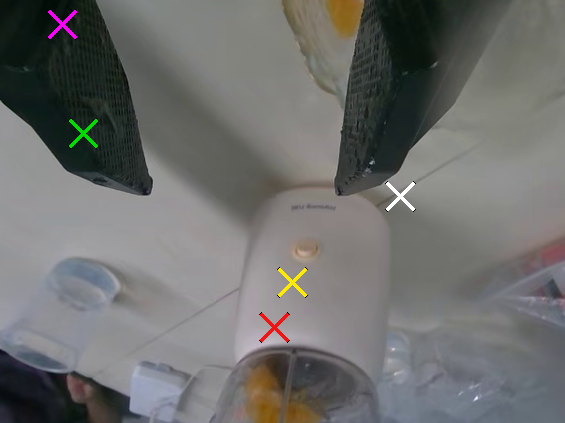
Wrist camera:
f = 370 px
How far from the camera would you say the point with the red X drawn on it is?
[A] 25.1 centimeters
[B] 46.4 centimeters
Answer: A
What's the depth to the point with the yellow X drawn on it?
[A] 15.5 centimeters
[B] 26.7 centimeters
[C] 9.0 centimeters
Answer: B
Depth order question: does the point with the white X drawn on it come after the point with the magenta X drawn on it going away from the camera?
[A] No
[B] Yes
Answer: B
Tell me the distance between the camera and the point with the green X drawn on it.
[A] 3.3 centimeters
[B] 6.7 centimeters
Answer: B
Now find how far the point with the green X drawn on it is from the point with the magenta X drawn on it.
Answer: 1.9 centimeters
